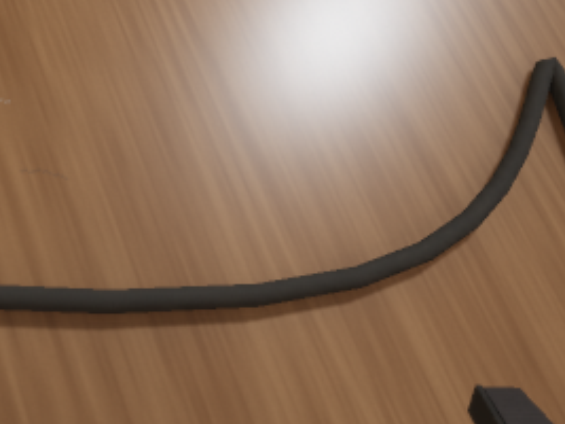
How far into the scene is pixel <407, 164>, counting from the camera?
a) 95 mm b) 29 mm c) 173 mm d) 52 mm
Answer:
c
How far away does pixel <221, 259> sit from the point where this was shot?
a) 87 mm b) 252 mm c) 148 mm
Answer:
c
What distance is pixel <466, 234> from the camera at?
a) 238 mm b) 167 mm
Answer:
b
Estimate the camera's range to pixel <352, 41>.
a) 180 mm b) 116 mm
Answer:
a
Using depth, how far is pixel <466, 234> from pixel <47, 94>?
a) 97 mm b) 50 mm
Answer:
a
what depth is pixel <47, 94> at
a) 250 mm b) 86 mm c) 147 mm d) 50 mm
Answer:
c
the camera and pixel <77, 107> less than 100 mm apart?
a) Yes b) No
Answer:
b
